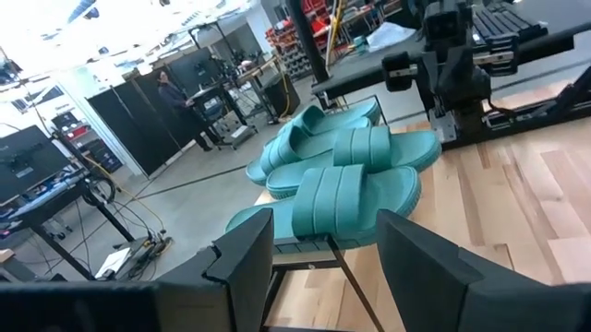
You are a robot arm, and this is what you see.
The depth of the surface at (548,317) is 4 cm.
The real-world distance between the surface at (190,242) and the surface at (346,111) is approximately 257 cm.
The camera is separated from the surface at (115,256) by 291 cm.
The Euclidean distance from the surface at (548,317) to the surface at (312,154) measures 48 cm.
